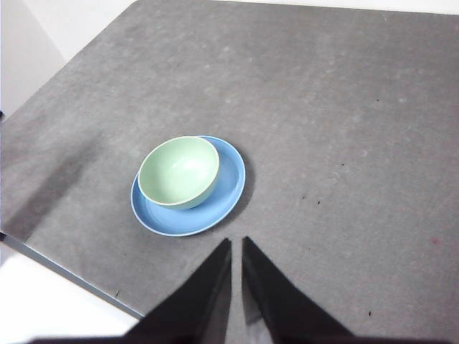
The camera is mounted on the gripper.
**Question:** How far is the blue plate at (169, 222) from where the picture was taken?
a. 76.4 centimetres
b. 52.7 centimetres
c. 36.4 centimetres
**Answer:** b. 52.7 centimetres

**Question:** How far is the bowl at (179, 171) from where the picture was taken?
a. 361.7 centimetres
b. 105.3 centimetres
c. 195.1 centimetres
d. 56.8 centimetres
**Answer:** d. 56.8 centimetres

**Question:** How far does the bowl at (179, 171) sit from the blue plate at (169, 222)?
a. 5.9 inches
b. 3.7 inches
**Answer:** b. 3.7 inches

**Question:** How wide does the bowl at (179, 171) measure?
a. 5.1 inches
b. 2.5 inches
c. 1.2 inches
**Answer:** a. 5.1 inches

